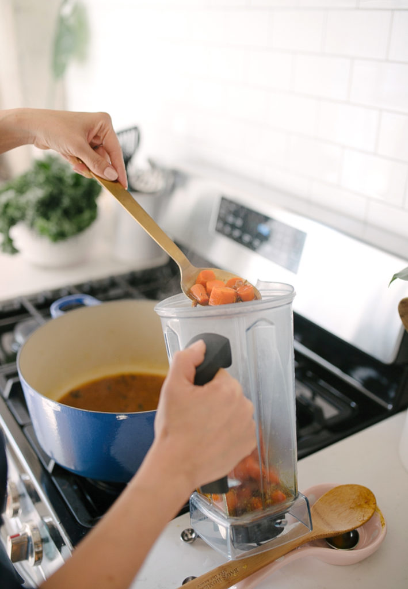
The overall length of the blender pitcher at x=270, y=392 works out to 0.26 m.
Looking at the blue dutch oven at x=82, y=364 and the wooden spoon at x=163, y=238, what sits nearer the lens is the wooden spoon.
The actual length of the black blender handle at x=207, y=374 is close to 0.15 m.
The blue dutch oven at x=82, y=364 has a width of 0.25 m.
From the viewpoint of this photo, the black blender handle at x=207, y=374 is 0.75 m away.
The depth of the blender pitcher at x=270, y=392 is 0.84 m.
